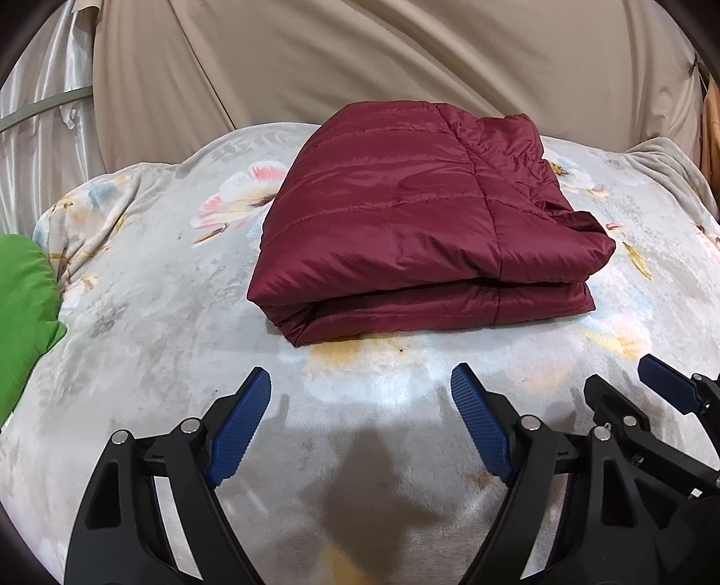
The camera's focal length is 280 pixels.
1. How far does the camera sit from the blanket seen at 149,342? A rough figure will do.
19 centimetres
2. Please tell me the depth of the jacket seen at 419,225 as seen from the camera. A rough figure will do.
14 centimetres
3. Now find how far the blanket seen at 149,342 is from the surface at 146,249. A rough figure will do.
25 centimetres
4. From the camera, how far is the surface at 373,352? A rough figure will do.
17 centimetres
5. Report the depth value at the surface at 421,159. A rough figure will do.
18 centimetres
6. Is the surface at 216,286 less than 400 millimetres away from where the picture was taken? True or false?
True
